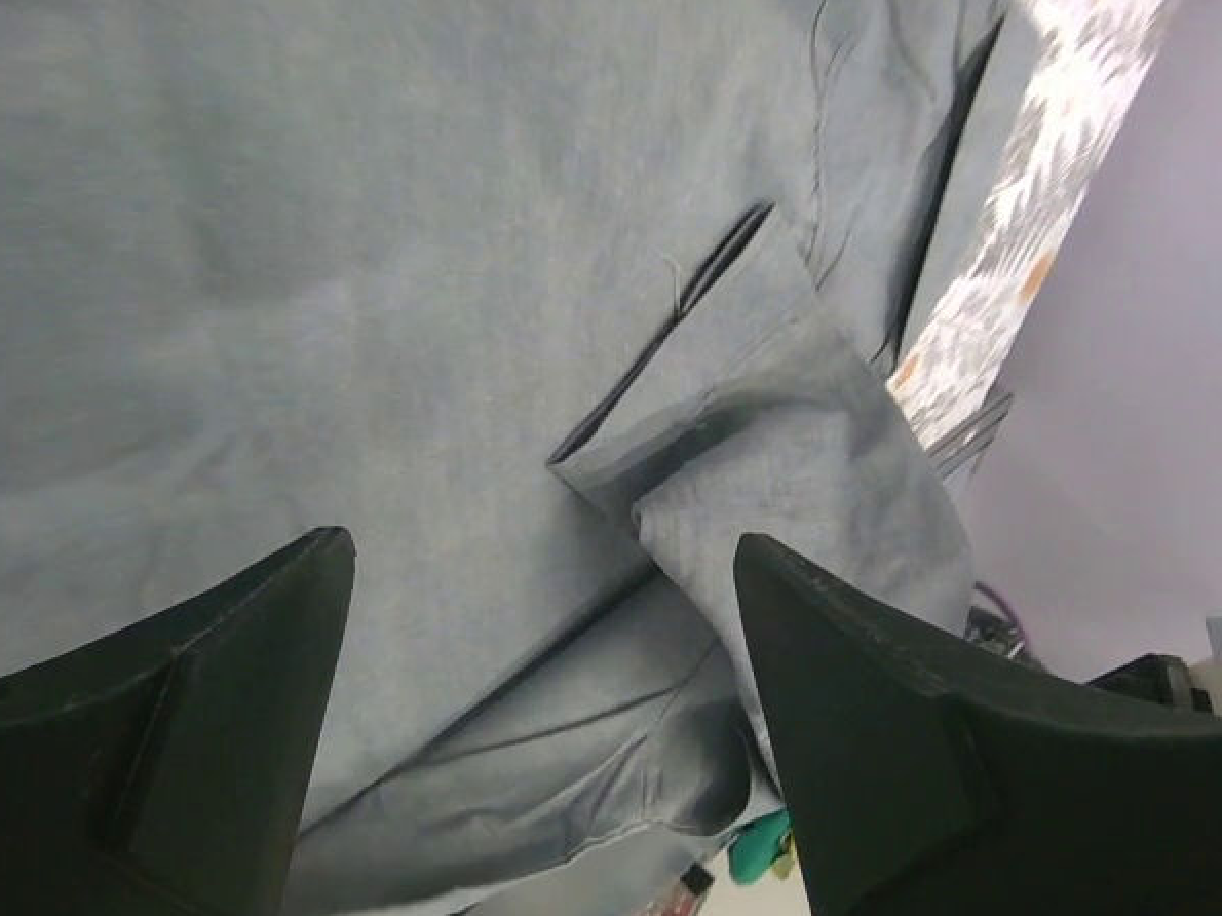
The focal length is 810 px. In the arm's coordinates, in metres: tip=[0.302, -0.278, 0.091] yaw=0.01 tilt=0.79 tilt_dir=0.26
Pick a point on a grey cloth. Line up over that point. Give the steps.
Grey cloth: pixel (298, 237)
Where the gripper would land: (337, 387)
Error right in the picture ≈ -0.002 m
Error up in the picture ≈ 0.038 m
Picture right, in the arm's axes = (cos(yaw), sin(yaw)) = (cos(0.01), sin(0.01)) = (1.000, 0.010)
Picture up, in the arm's axes = (-sin(yaw), cos(yaw)) = (-0.010, 1.000)
Move = error right × picture right + error up × picture up = -0.002 × (1.000, 0.010) + 0.038 × (-0.010, 1.000) = (-0.002, 0.038) m
Target = tip + move = (0.302, -0.278) + (-0.002, 0.038) = (0.300, -0.240) m
Length of the move = √((-0.002)² + 0.038²) = 0.038 m
Already lined up (within 0.02 m)? 0.038 ≥ 0.02, so no
